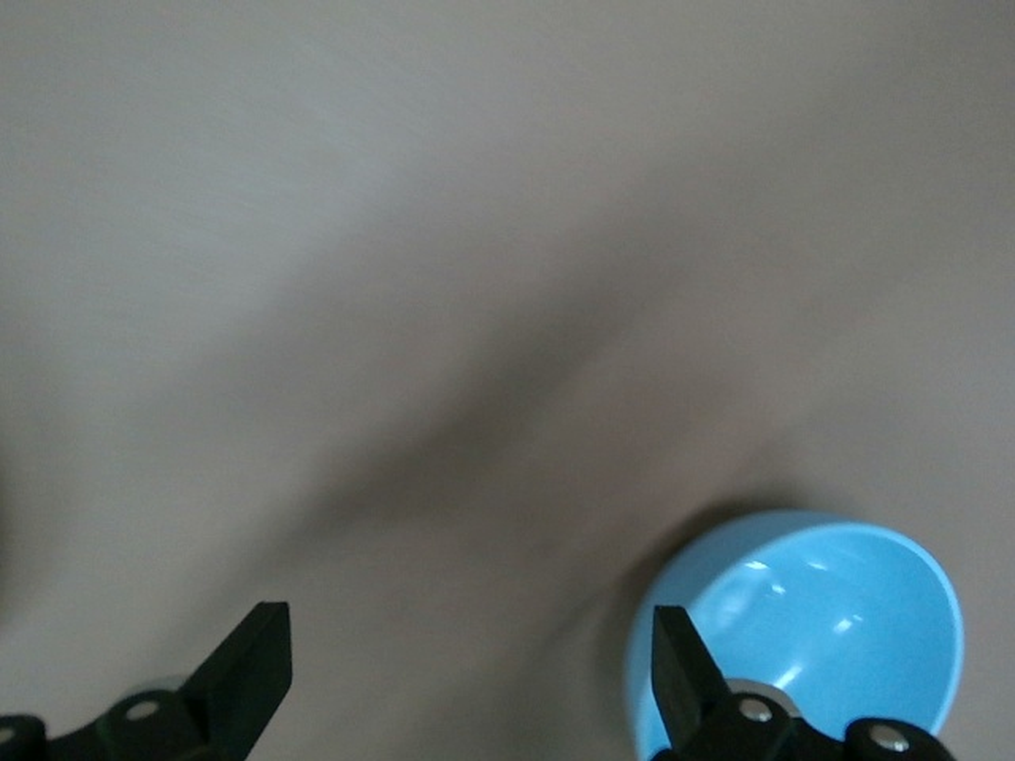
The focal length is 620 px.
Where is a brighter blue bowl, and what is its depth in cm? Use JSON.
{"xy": [819, 606], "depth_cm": 27.8}
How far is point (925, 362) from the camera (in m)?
0.279
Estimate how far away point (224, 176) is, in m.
0.203
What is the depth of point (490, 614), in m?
0.259
